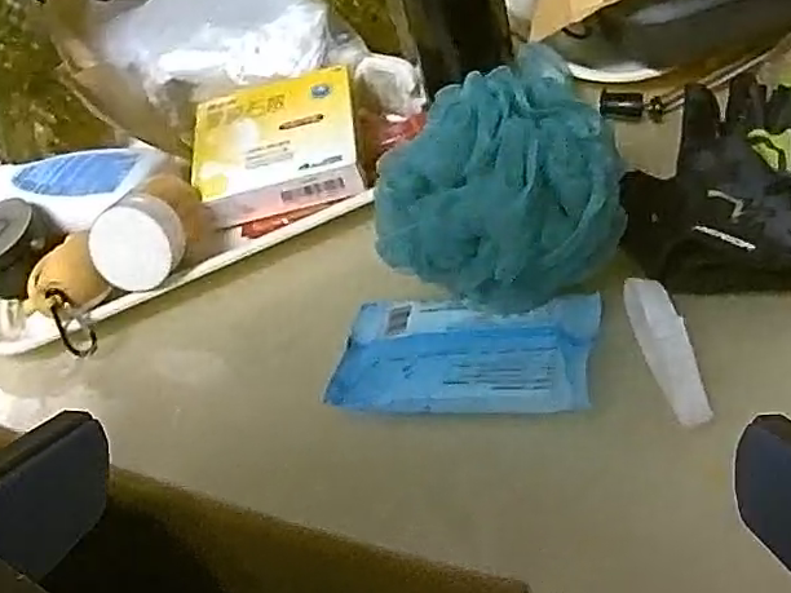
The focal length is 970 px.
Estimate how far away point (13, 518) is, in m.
0.097
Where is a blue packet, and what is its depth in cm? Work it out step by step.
Pixel: (412, 354)
Edge pixels: (340, 361), (589, 352)
Size in pixels = √((589 − 340)² + (361 − 352)²) = 249 px
Actual size ≈ 12.6 cm
Distance from the camera = focal length × actual size / size in pixels = 970 × 12.6 / 249 = 49.1 cm
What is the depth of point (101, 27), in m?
0.713
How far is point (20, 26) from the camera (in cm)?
65.0
